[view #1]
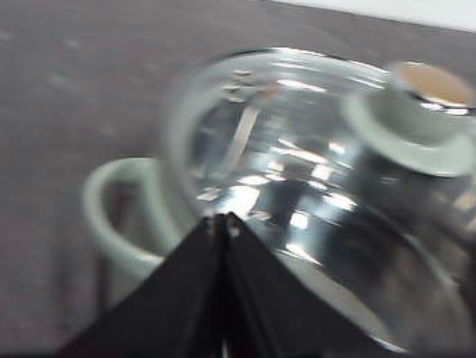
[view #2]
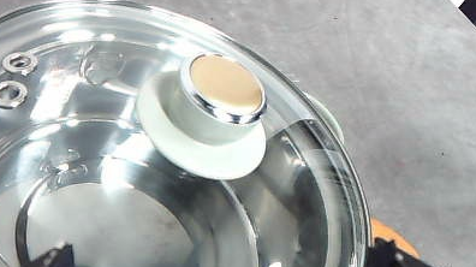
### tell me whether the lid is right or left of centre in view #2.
Left

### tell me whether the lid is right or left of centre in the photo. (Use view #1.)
Right

